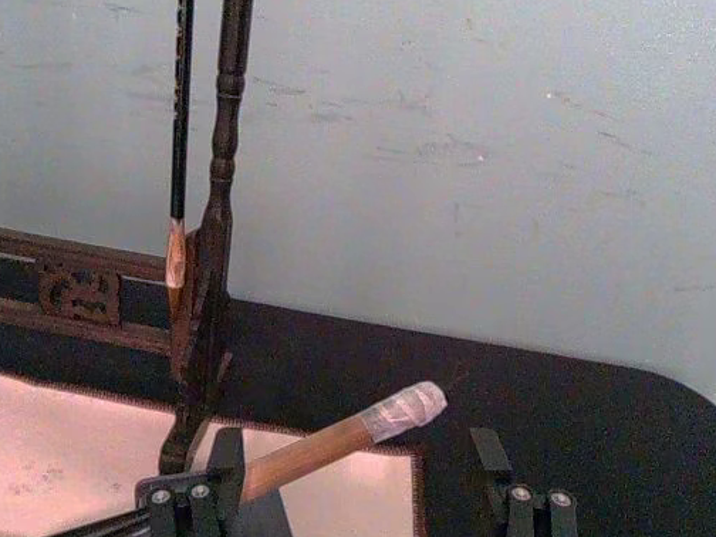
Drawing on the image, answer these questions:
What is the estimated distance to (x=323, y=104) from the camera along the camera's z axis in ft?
1.371

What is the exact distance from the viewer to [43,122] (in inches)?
17.29

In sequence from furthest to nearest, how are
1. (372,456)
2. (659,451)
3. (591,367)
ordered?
1. (591,367)
2. (659,451)
3. (372,456)

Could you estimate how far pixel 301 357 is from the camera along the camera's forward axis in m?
0.425

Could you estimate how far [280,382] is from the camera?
1.287 feet

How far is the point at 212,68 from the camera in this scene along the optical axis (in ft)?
1.354

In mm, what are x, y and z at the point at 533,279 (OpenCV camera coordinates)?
(143, 9, 466)

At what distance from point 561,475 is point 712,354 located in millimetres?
224

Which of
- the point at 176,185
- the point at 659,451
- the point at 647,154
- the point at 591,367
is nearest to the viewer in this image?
the point at 176,185

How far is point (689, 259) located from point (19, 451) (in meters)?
0.483

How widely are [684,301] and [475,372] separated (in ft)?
0.602

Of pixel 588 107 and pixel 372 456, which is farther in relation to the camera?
pixel 588 107

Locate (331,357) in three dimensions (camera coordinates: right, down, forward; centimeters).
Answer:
(-2.1, 6.8, 43.1)

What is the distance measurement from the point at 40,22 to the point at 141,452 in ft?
1.070

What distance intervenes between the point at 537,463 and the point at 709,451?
0.128 meters

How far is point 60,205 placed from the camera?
0.470 meters

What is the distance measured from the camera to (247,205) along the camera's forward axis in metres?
0.457

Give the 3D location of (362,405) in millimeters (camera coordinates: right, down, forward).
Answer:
(3, 94, 385)

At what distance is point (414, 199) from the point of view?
444mm

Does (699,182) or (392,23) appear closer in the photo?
(392,23)

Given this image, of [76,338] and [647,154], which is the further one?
[647,154]

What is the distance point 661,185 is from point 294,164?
276 millimetres

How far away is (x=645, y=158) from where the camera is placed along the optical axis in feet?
1.367
